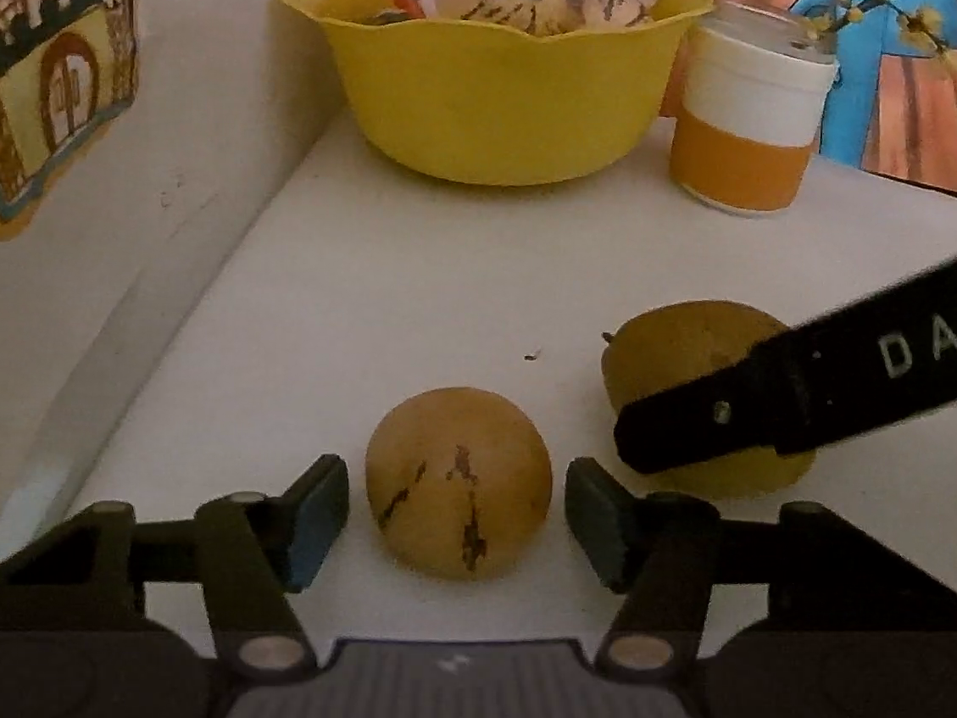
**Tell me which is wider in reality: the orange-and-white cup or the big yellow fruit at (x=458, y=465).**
The orange-and-white cup.

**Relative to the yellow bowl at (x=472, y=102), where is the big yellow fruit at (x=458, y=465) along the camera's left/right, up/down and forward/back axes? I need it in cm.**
Left: 0.6 centimeters, down: 12.0 centimeters, back: 11.4 centimeters.

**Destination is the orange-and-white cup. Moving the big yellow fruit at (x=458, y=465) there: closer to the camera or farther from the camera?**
Farther.

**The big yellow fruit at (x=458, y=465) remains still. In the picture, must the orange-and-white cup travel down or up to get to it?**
Down.

